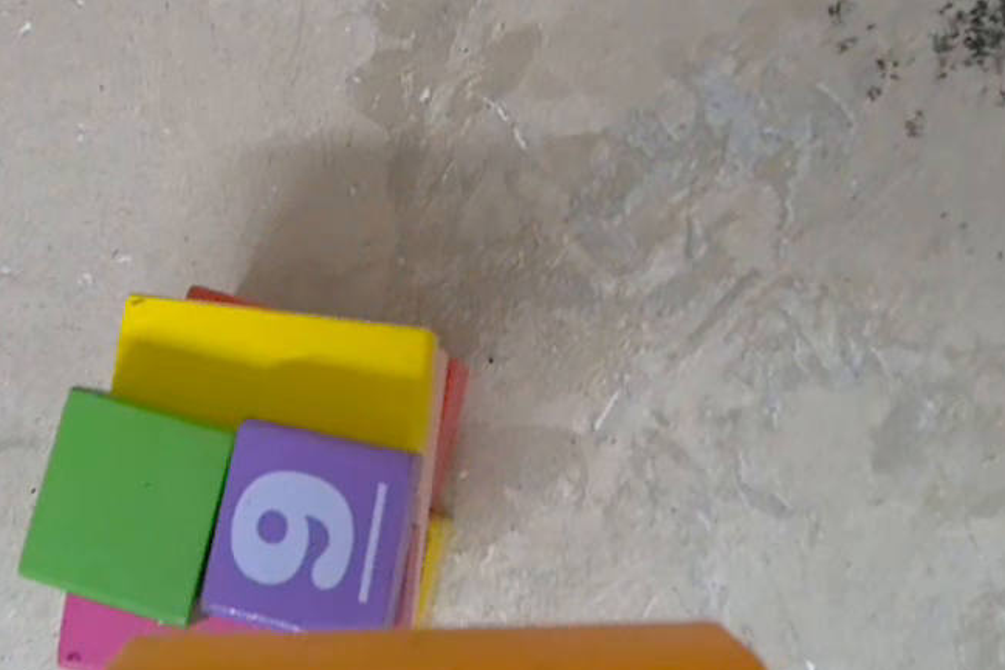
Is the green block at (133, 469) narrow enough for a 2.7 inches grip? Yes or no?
yes
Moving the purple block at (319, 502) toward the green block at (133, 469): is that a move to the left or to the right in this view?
left
